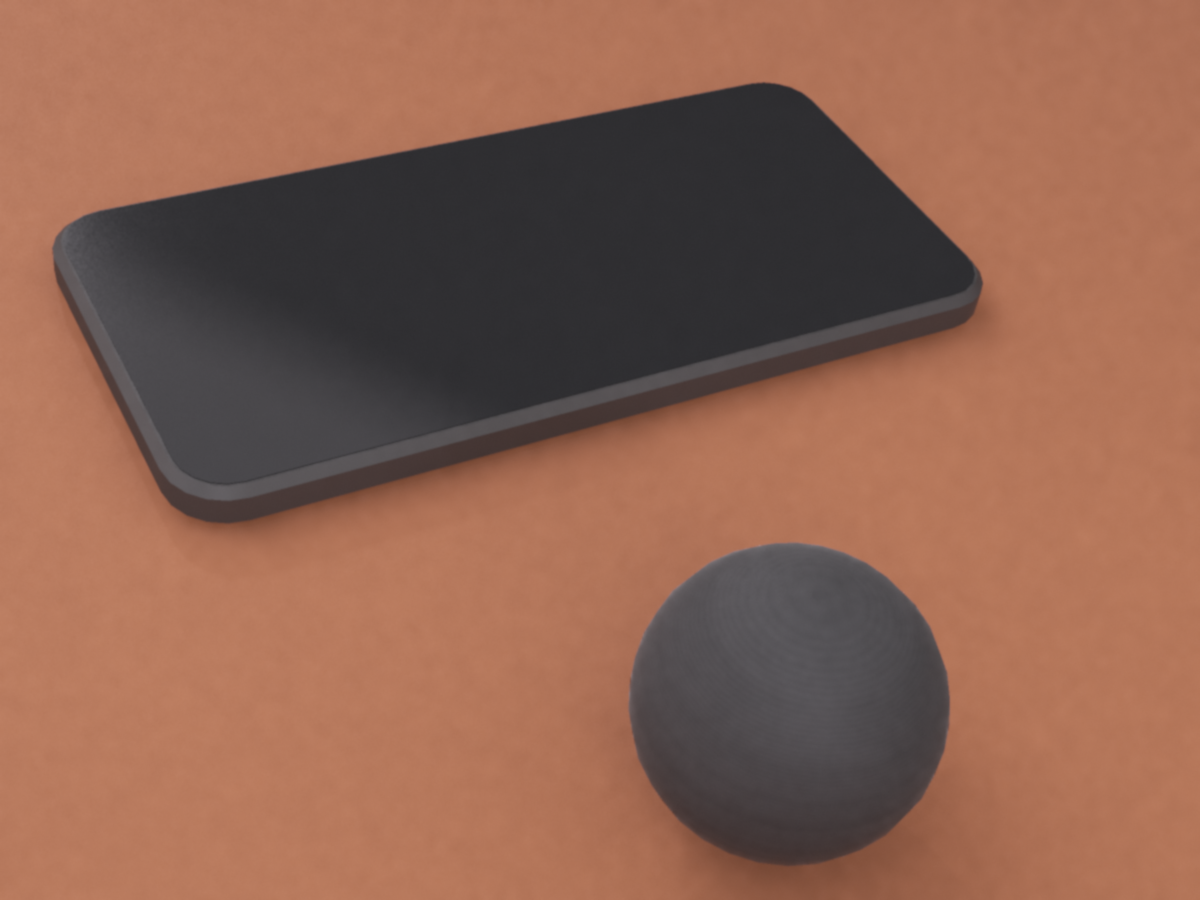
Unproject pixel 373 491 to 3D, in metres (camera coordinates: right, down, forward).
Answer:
(-0.036, 0.007, 0.304)

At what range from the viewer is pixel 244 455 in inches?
11.60

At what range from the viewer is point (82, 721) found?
26.5 cm

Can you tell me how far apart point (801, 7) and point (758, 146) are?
0.073 m

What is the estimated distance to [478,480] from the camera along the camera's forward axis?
1.013 ft

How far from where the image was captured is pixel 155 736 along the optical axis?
26.4 cm

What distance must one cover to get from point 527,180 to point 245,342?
0.231 feet

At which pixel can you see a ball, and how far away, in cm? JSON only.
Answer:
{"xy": [789, 704], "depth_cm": 23.4}

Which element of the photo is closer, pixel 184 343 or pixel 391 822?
pixel 391 822

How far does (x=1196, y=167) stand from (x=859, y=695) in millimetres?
214

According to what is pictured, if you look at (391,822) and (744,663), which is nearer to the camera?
(744,663)

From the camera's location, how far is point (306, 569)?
29.0cm

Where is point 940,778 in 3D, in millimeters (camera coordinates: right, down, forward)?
(50, 48, 276)

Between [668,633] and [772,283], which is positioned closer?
[668,633]

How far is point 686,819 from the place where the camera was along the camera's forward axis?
0.812 feet

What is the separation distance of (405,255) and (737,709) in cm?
13.1

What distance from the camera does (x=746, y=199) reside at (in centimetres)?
36.1

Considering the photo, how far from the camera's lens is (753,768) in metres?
0.235
